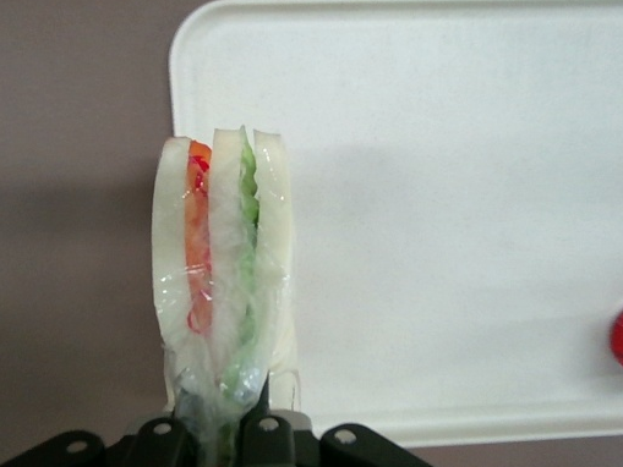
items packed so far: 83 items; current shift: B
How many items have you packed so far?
I have packed 83 items so far.
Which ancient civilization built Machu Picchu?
The Inca
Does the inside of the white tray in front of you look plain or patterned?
Plain, with no pattern
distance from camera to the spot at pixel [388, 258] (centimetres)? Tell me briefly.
Estimated at 29.3 centimeters.
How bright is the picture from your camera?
The picture is somewhat dim, with soft shadows, but things are still easy to see.
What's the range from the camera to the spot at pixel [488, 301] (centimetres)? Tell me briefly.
Roughly 30.5 centimeters from the viewpoint.
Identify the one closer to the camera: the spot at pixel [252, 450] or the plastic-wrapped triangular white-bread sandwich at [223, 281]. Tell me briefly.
The spot at pixel [252, 450] is the nearer one.
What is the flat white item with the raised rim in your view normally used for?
It is a tray, normally used for holding or carrying things.
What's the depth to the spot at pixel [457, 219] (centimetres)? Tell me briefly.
Roughly 29.2 centimeters from the viewpoint.
